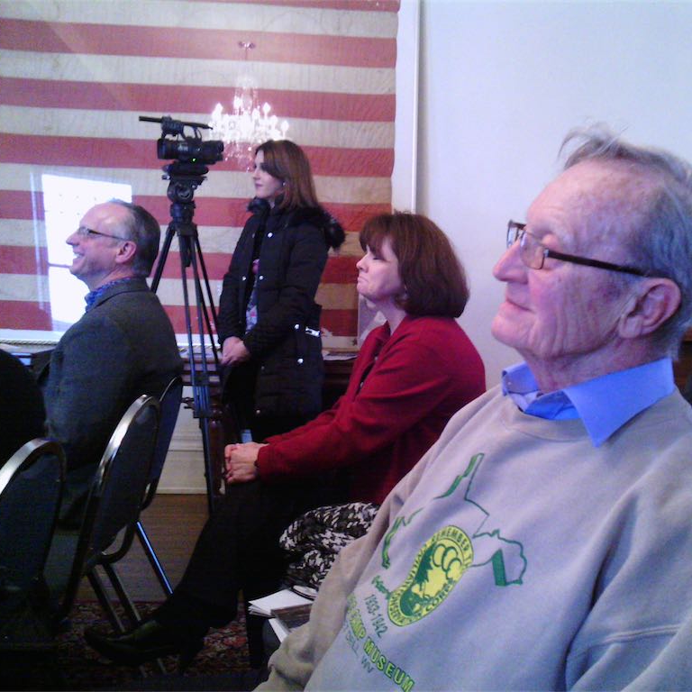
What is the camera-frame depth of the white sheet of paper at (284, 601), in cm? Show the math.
Edge pixels: (250, 612), (303, 596)
Real size parallel to the image plane: about 10.0 cm
Apparent size = sqrt((303 - 250)^2 + (612 - 596)^2) = 55 px
Focal length: about 720 px
Distance = focal length * real size / apparent size = 720 * 10.0 / 55 = 130.9 cm
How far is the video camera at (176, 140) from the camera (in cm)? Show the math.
Edge pixels: (139, 117), (223, 157)
Real size parallel to the image plane: about 35.7 cm
Apparent size = sqrt((223 - 139)^2 + (157 - 117)^2) = 93 px
Distance = focal length * real size / apparent size = 720 * 35.7 / 93 = 276.4 cm
